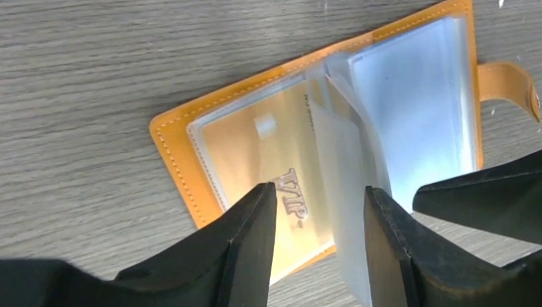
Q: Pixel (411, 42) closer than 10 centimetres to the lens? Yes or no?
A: No.
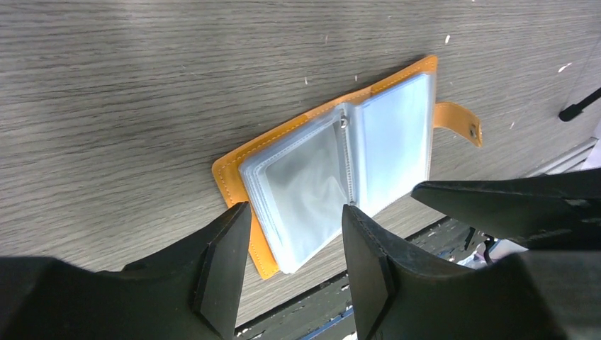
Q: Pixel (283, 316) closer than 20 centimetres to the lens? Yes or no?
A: No.
